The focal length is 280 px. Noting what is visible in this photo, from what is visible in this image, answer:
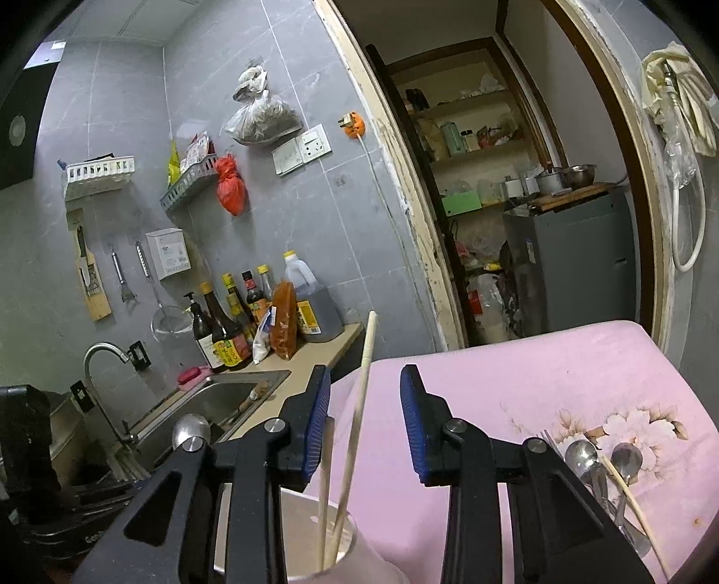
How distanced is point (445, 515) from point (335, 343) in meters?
0.522

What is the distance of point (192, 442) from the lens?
0.218 feet

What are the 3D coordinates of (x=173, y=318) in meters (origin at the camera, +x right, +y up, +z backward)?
(-0.616, -0.051, -0.757)

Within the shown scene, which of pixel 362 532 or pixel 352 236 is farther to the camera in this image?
pixel 352 236

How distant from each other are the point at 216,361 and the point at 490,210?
181.4 centimetres

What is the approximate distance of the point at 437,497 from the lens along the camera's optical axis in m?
0.218

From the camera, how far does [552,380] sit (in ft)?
0.956

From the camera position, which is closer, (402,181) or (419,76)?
(402,181)

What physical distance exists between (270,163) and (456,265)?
42.56 inches

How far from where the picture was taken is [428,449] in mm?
73

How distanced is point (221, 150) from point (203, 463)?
37.59 inches

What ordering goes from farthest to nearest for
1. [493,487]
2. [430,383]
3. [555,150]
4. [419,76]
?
[419,76]
[555,150]
[430,383]
[493,487]

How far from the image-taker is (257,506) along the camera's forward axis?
0.048 m

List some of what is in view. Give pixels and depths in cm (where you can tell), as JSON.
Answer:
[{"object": "pale chopstick", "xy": [361, 386]}, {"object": "white holder", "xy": [296, 502], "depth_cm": 13.9}]

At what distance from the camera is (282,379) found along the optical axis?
574 millimetres

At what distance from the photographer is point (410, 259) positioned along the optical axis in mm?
668

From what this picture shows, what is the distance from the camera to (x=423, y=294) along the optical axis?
2.258 feet

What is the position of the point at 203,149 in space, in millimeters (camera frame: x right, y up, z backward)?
(-506, 492, -679)
